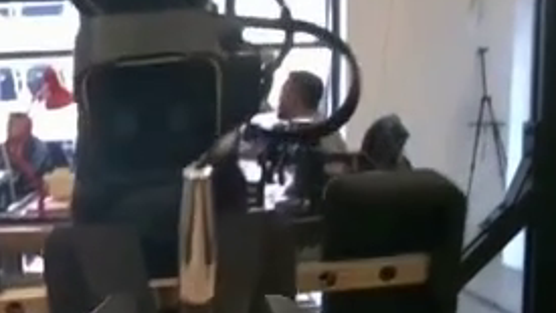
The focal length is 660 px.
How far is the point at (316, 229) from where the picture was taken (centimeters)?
21.2

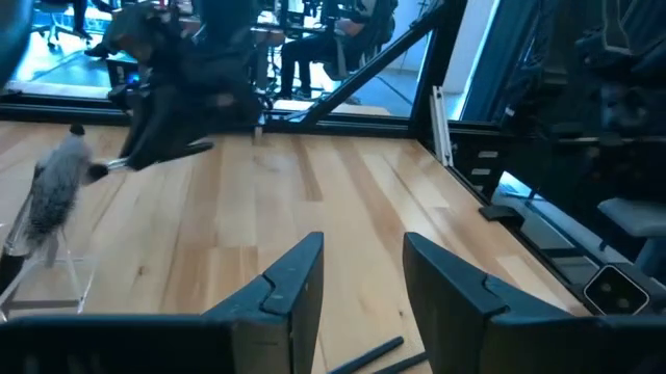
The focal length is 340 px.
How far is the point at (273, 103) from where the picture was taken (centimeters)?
63.4

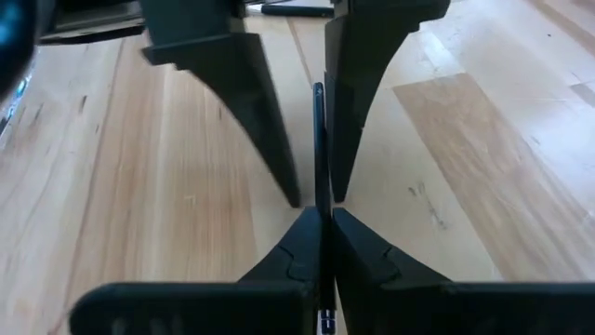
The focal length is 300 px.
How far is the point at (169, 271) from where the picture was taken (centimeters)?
11.8

